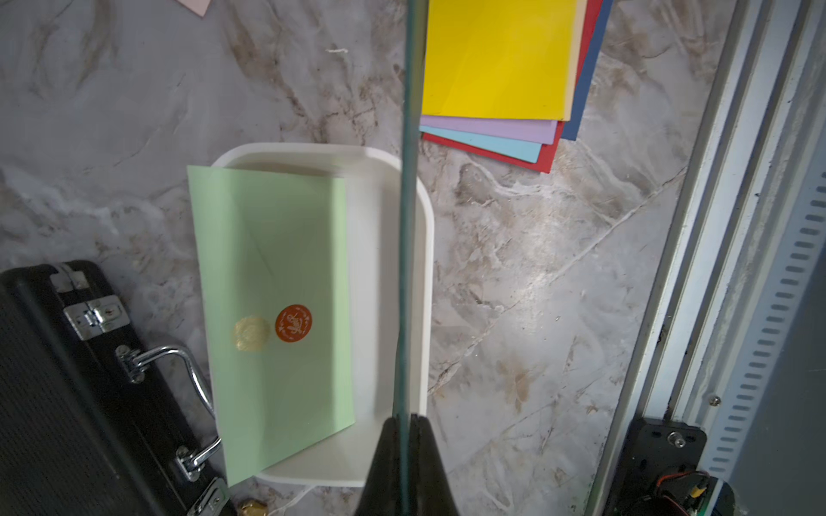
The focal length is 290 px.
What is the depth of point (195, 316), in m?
0.28
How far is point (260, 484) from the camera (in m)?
0.31
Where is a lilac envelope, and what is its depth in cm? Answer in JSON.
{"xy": [537, 131], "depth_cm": 23.4}
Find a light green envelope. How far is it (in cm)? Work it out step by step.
Pixel: (271, 226)
Opposite edges: (265, 172), (296, 452)
Size in pixels = sqrt((296 - 265)^2 + (452 - 172)^2) = 282 px
True size ≈ 21.0 cm
Distance = focal length * true size / size in pixels = 290 * 21.0 / 282 = 21.6 cm
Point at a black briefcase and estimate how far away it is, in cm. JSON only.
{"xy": [101, 450], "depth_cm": 22.8}
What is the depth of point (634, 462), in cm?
28.9
